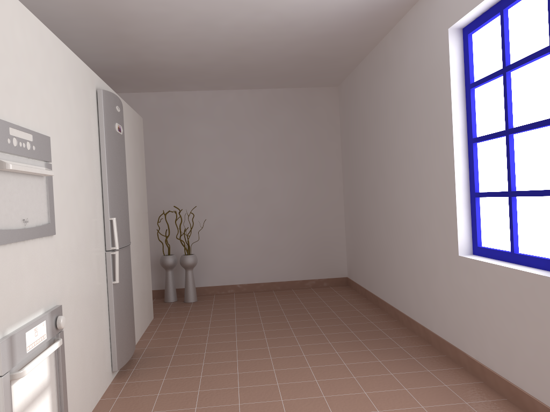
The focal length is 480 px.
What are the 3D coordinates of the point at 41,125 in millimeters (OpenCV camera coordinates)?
(-1047, -360, 2136)

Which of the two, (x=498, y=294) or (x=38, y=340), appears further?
(x=498, y=294)

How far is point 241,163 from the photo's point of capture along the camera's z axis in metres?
5.87

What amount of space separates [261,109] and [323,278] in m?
2.25

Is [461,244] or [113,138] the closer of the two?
[461,244]

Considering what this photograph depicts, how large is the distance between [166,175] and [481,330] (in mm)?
4073

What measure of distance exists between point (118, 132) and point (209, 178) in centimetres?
251

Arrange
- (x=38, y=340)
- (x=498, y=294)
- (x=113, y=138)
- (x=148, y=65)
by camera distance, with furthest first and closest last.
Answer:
(x=148, y=65)
(x=113, y=138)
(x=498, y=294)
(x=38, y=340)

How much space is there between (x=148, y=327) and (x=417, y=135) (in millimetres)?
2901

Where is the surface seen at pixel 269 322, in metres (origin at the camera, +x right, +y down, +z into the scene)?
(-0.05, 1.07, 4.35)

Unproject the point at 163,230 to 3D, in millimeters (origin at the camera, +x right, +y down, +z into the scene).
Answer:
(-1355, 304, 5789)

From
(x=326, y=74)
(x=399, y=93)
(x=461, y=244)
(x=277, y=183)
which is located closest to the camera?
(x=461, y=244)

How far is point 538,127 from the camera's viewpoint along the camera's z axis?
2328 millimetres

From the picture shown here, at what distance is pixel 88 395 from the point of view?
2.59m

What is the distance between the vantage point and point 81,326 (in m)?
2.55

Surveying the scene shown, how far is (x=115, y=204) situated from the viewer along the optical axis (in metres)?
3.20

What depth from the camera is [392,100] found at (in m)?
4.05

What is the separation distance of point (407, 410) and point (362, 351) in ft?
3.18

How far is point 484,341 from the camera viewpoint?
275 centimetres

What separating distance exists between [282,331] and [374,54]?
268 cm

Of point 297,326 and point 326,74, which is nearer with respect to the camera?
point 297,326

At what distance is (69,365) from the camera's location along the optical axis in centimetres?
233

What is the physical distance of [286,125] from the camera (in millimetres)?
5915
